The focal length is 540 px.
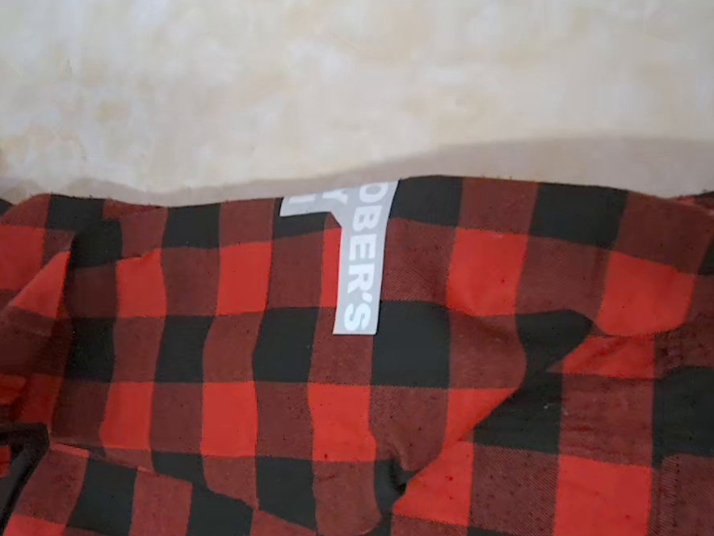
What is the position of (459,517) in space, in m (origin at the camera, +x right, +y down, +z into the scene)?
(0.051, 0.116, 0.256)

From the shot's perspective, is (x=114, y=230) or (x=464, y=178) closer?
(x=464, y=178)

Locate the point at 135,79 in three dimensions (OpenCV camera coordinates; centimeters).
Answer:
(-15.8, -12.2, 40.5)

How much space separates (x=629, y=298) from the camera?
238 mm

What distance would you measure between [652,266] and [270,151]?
0.748ft

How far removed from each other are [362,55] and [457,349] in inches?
7.35

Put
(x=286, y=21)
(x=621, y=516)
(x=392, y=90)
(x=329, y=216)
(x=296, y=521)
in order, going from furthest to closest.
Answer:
(x=286, y=21)
(x=392, y=90)
(x=329, y=216)
(x=296, y=521)
(x=621, y=516)

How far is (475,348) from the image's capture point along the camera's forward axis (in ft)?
0.849

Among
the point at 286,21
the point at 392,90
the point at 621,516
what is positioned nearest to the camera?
the point at 621,516

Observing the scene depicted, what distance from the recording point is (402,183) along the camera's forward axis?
0.293 metres

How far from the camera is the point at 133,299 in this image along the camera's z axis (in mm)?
337

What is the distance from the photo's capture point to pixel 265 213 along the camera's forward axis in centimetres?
32.2

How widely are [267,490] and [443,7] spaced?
0.279m

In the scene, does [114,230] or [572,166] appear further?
[114,230]

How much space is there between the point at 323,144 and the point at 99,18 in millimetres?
218

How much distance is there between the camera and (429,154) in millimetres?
320

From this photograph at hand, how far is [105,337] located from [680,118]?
1.123 feet

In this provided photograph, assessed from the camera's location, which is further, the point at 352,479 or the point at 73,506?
the point at 73,506

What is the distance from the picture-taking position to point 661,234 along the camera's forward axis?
23.0cm

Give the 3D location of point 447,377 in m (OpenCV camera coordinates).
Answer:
(0.043, 0.050, 0.258)

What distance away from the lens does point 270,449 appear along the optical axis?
28.3 cm

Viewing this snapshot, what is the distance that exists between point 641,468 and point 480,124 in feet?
0.611

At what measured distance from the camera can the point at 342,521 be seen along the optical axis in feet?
0.867
